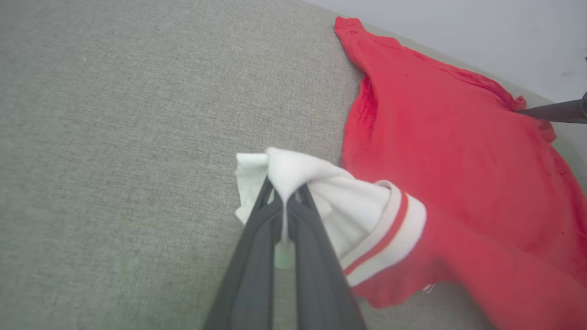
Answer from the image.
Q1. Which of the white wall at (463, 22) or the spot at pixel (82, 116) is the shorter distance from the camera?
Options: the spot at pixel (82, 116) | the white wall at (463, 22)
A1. the spot at pixel (82, 116)

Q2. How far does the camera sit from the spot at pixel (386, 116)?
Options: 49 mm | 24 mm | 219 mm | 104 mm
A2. 219 mm

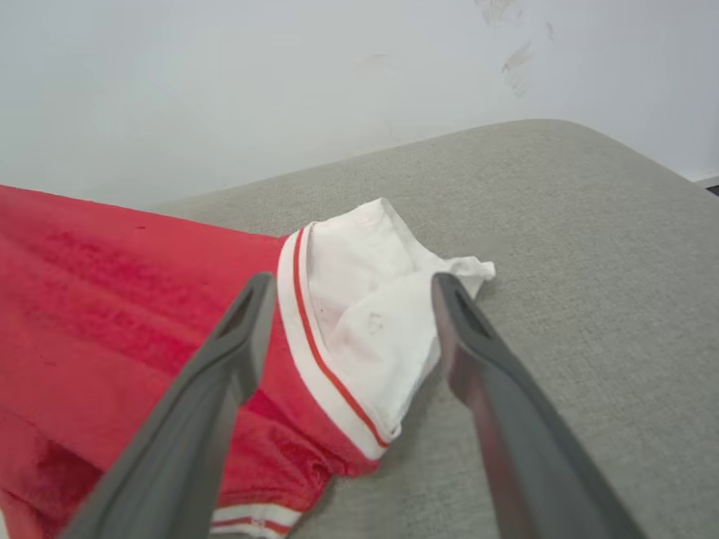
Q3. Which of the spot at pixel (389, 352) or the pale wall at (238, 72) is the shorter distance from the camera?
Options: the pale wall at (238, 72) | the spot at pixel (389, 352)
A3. the spot at pixel (389, 352)

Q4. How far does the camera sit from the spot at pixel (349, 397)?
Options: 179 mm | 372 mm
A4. 179 mm

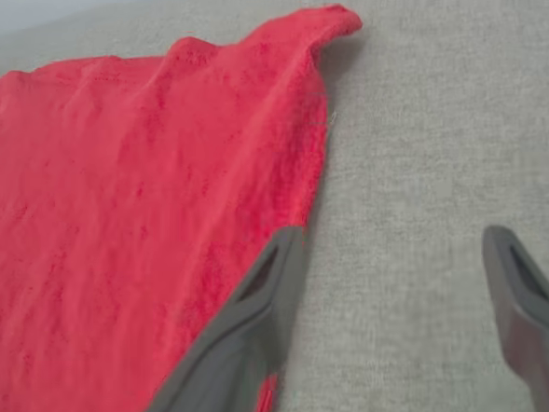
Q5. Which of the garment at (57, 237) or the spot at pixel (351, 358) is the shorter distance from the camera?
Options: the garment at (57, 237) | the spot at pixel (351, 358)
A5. the spot at pixel (351, 358)

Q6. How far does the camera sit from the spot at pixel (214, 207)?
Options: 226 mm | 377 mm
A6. 226 mm

